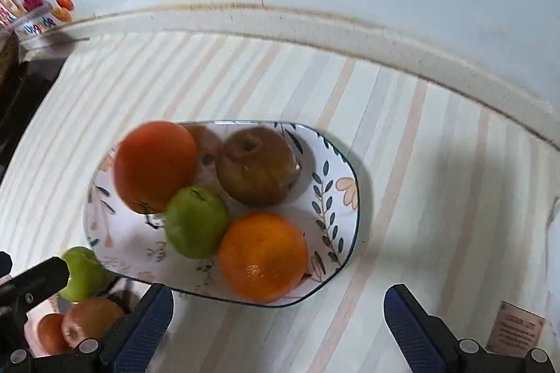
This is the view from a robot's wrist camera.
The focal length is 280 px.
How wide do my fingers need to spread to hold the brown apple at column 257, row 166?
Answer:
Around 5.8 centimeters, I'd say.
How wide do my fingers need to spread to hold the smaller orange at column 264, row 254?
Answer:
Around 6.2 centimeters, I'd say.
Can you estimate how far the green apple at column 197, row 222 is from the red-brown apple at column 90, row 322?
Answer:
It's about 14.0 centimeters.
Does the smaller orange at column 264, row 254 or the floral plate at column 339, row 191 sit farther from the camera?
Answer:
The floral plate, I'd say.
